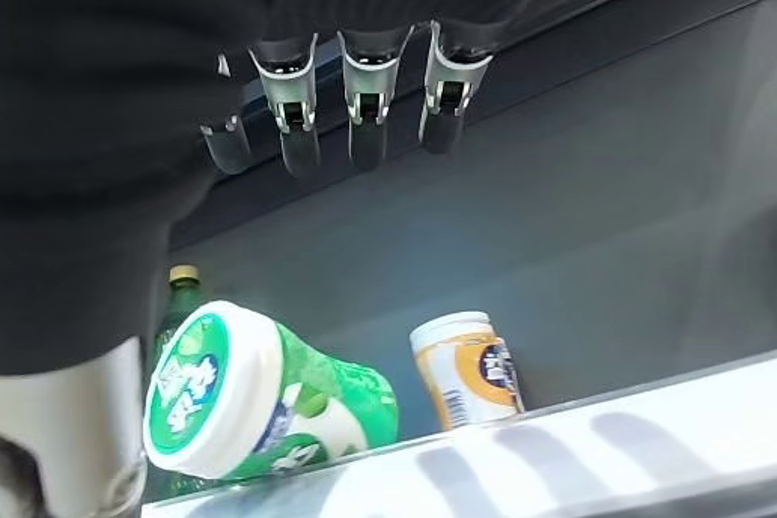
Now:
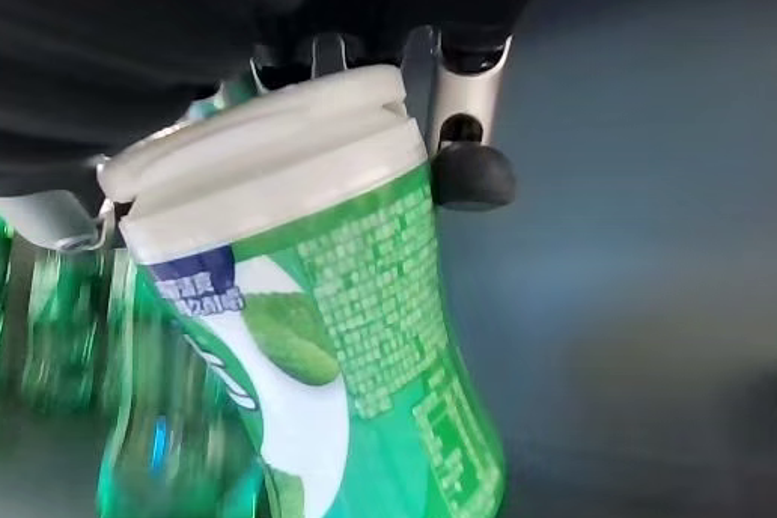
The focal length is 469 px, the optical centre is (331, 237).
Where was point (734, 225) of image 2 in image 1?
[438, 267]
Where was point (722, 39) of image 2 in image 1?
[407, 164]
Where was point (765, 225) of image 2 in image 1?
[453, 263]
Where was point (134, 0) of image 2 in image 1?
on the gripper
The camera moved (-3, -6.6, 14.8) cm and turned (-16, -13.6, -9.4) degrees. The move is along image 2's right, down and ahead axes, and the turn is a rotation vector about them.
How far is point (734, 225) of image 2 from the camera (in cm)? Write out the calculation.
Same point in image 1: (438, 267)
Lens distortion: small
Corrected for the turn = (438, 267) rotated by (16, 13.6, 9.4) degrees = (572, 160)
Disparity in x = 572 - 734 = -162 px
Pixels from centre = 572 - 331 = 241 px
Depth = (focal length × move right - pixels from centre × move ahead) / disparity = (469 × (-3) - 241 × 14.8) / (-162) = (-1407 - 3566.8) / (-162) = -4973.8 / (-162) = 30.7 cm
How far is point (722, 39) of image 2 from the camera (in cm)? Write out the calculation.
Same point in image 1: (407, 164)
Lens distortion: small
Corrected for the turn = (407, 164) rotated by (16, 13.6, 9.4) degrees = (566, 34)
Disparity in x = 566 - 722 = -156 px
Pixels from centre = 566 - 331 = 235 px
Depth = (focal length × move right - pixels from centre × move ahead) / disparity = (469 × (-3) - 235 × 14.8) / (-156) = (-1407 - 3478) / (-156) = -4885 / (-156) = 31.3 cm
